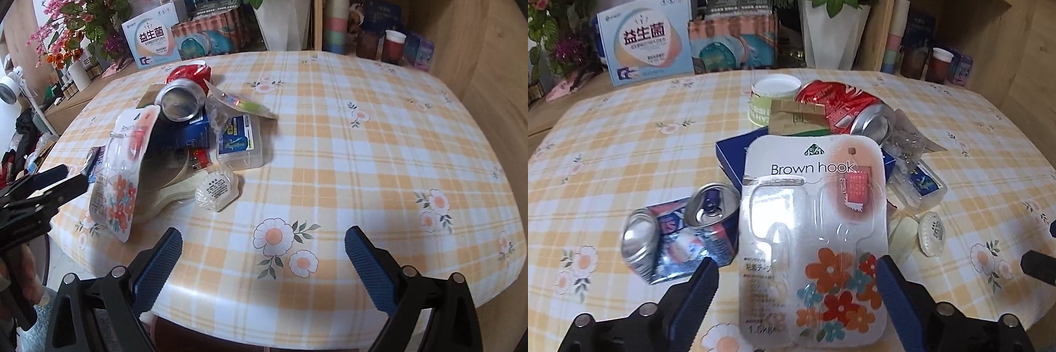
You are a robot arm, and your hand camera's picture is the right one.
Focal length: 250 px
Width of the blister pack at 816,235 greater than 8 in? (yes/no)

No

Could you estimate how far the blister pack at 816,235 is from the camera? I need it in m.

Maybe 0.177 m.

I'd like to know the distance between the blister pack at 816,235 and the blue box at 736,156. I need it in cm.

Approximately 11.3 cm.

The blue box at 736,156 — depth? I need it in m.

Maybe 0.235 m.

